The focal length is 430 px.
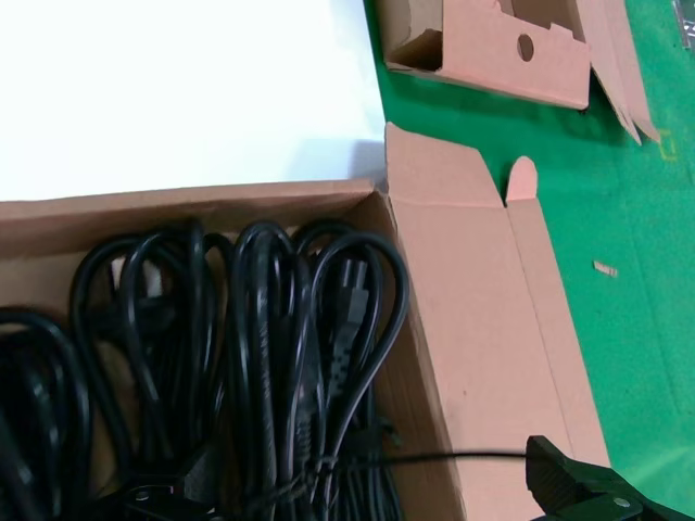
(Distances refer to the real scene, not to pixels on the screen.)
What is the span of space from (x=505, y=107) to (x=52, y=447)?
1.285ft

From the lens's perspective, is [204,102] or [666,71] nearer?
[204,102]

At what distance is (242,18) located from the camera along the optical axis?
25.1 cm

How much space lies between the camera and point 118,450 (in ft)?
0.570

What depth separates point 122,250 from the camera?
178 millimetres

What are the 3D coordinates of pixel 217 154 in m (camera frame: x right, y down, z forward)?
(-0.071, -0.058, 0.227)

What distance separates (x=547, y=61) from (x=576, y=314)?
0.211 m

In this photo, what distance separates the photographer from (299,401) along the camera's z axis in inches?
6.12

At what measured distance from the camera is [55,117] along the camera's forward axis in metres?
0.192

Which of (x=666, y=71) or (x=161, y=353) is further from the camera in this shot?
(x=666, y=71)

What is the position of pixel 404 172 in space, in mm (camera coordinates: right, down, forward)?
(31, -51, 239)

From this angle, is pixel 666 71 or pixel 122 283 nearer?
pixel 122 283

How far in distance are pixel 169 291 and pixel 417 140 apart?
0.559ft

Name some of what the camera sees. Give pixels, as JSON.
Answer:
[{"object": "cords", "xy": [272, 326]}]

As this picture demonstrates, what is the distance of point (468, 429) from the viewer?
0.230 m

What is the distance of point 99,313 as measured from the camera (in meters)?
0.177

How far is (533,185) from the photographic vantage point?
0.370 metres

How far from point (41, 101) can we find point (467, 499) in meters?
0.275
